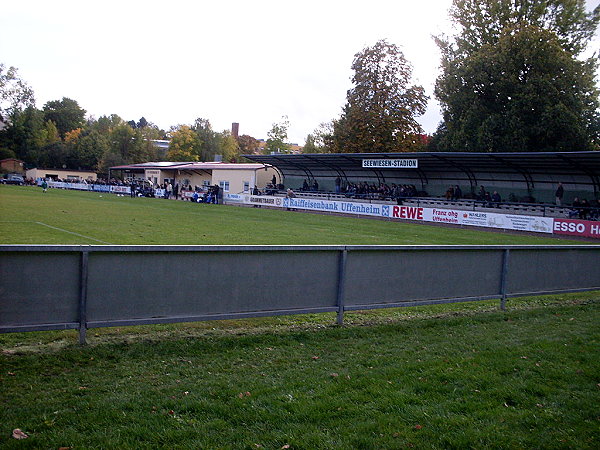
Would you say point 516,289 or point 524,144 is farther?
point 524,144

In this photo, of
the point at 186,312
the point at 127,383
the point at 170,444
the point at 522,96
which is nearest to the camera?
the point at 170,444

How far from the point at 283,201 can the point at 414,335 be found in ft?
125

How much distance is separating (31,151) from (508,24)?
5459 centimetres

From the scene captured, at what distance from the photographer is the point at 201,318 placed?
684 cm

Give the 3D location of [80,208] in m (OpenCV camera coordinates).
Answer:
(-12.36, -0.93, 31.94)

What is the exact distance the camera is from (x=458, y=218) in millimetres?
32406

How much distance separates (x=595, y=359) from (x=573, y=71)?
41552 mm

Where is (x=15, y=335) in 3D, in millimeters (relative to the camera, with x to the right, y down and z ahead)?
(-3502, 1360, 6984)

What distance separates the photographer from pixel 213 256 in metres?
6.89

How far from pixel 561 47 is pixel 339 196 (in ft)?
68.3

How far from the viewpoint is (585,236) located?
27172 mm

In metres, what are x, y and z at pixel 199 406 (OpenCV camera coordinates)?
(-0.83, 1.50, 4.70)

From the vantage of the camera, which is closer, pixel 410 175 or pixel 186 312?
pixel 186 312

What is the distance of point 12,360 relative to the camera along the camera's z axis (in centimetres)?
584

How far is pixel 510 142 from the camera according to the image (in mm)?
43656

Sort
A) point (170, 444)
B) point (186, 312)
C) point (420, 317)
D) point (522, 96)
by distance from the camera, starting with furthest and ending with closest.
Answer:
point (522, 96)
point (420, 317)
point (186, 312)
point (170, 444)

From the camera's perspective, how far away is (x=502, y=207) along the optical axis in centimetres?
3509

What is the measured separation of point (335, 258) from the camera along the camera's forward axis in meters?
7.77

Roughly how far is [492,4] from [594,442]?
4969 cm

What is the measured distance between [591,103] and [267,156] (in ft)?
85.7

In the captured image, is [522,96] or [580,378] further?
[522,96]

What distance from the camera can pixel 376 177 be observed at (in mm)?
45531
